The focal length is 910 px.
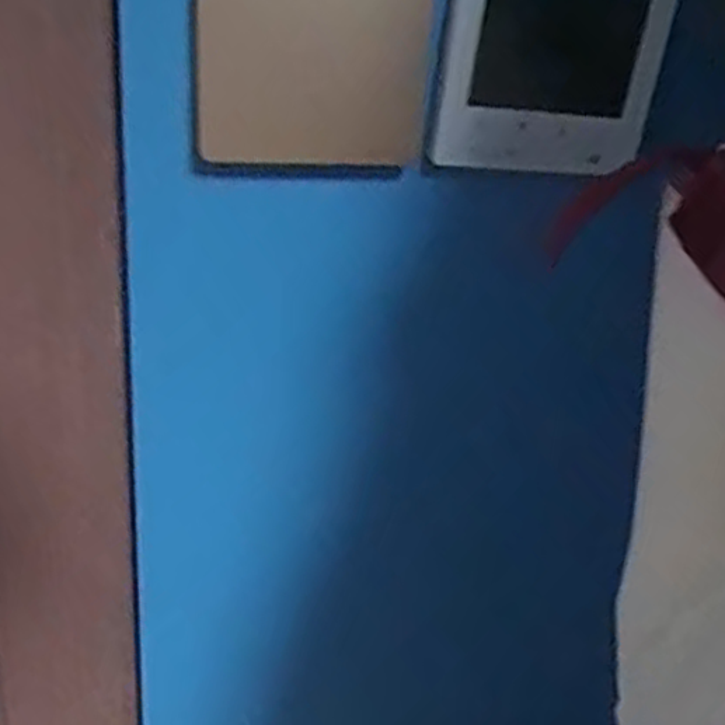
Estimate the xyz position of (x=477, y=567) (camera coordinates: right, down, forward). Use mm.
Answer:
(69, 122, 548)

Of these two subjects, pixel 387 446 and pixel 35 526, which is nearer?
pixel 387 446

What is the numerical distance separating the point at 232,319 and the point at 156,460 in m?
0.083

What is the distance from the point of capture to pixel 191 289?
0.388 metres

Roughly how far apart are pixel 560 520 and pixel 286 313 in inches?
8.92

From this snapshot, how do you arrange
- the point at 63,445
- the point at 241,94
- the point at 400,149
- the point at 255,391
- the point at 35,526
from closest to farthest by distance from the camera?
the point at 241,94, the point at 400,149, the point at 255,391, the point at 63,445, the point at 35,526

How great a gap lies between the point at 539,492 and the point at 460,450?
0.062 meters

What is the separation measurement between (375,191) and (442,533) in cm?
23.7

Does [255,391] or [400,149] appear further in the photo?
[255,391]

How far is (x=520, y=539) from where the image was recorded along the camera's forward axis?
21.24 inches

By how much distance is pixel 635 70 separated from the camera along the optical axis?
1.158 feet

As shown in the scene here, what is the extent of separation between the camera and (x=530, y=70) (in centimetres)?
34.3

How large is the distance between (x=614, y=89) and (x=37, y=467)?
96.3 cm

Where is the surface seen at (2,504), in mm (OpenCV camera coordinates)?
(-472, 186, 1209)

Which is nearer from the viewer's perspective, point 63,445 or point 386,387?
point 386,387

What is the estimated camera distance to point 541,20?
33.3 cm

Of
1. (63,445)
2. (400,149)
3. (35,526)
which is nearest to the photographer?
(400,149)

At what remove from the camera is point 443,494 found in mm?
514

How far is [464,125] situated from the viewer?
35.0 centimetres

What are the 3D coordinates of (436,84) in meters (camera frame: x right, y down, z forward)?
(0.028, -0.105, 0.343)

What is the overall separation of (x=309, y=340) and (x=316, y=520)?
12.0cm

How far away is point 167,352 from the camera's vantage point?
398mm

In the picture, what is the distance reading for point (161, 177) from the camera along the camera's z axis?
0.352 m
